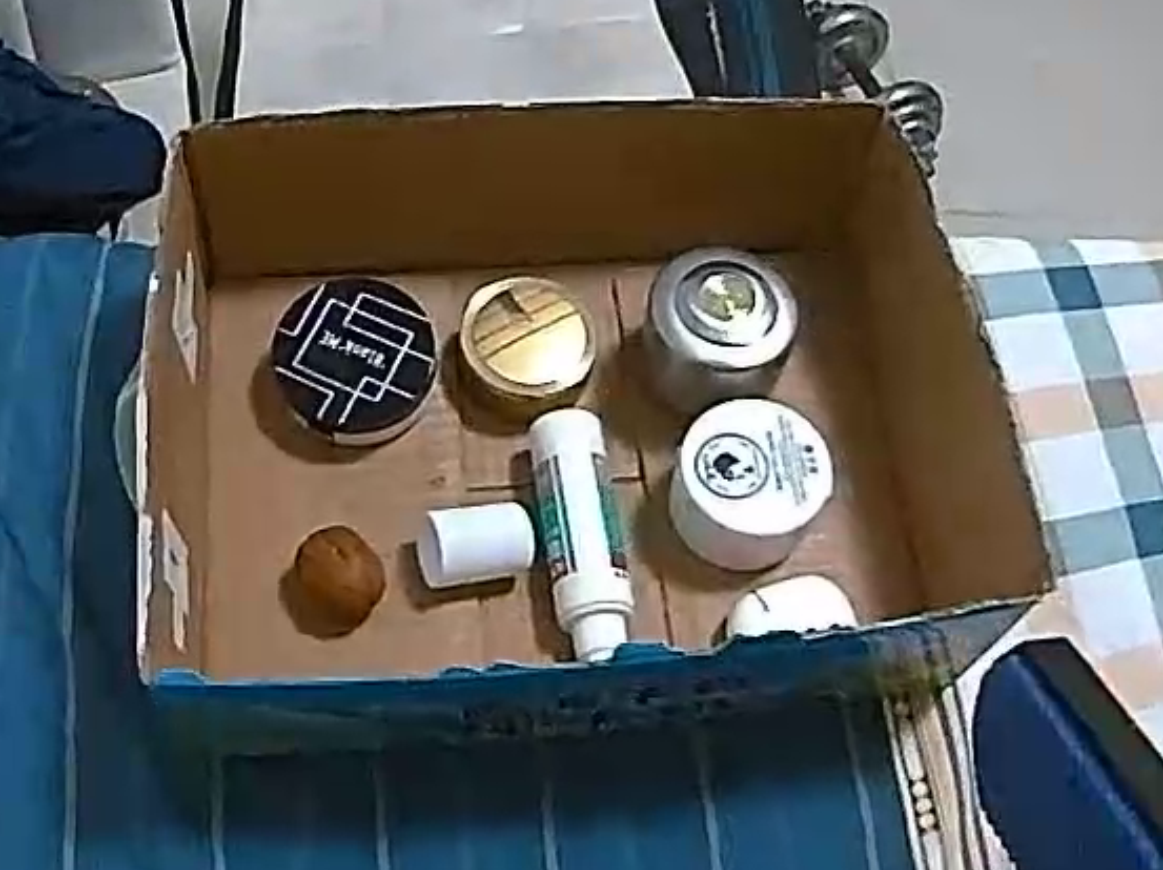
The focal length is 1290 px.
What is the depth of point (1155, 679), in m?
0.520
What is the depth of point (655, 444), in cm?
58.4
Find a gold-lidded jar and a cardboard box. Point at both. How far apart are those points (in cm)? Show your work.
Gold-lidded jar: at (526, 345), depth ≈ 58.1 cm
Cardboard box: at (457, 194), depth ≈ 58.9 cm
Offset across the image ≈ 7.5 cm
Depth offset = 58.9 − 58.1 = 0.8 cm
Distance = √(offset across the image² + depth offset²) = √(7.5² + 0.8²) = 7.5 cm
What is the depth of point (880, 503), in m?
0.566
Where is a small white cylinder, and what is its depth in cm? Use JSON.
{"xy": [467, 545], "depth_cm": 51.9}
